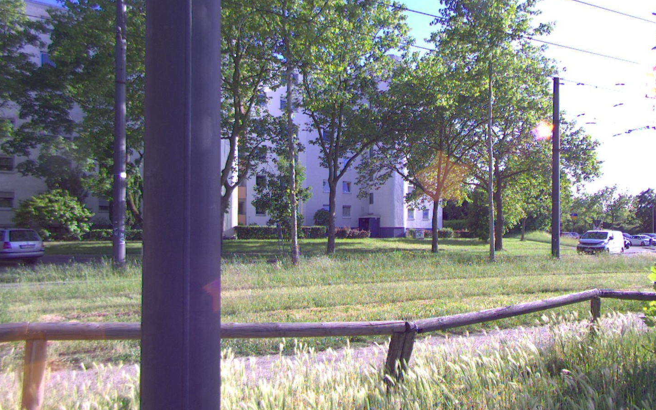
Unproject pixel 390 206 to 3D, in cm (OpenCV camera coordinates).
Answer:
(721, 14, 5132)

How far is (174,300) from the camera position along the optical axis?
7.67 m

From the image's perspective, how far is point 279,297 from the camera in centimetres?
841

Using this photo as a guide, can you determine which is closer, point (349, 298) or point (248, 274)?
point (349, 298)

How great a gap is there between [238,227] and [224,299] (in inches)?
1322

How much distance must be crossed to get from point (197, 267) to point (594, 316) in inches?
414

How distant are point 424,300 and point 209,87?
6.96m

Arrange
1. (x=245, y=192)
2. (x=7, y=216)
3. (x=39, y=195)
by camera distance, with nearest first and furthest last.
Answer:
(x=39, y=195), (x=7, y=216), (x=245, y=192)

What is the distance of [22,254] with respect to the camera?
18.7 metres

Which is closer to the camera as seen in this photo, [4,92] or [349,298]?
[349,298]

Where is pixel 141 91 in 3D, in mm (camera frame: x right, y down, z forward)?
(-763, -447, 1929)

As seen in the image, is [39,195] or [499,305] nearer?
[499,305]

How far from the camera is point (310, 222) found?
148 ft

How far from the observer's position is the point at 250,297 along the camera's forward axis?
832cm

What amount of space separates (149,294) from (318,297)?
3437 millimetres

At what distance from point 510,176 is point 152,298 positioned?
35.2m

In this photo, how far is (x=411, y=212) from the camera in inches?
2305

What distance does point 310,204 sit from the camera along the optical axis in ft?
166

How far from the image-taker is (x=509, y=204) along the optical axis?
134 ft

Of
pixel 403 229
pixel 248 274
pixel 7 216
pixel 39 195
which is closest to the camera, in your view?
pixel 248 274

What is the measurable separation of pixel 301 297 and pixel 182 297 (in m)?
2.14

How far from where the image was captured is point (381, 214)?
2038 inches

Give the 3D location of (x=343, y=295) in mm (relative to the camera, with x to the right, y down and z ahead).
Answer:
(303, 1717, 8785)
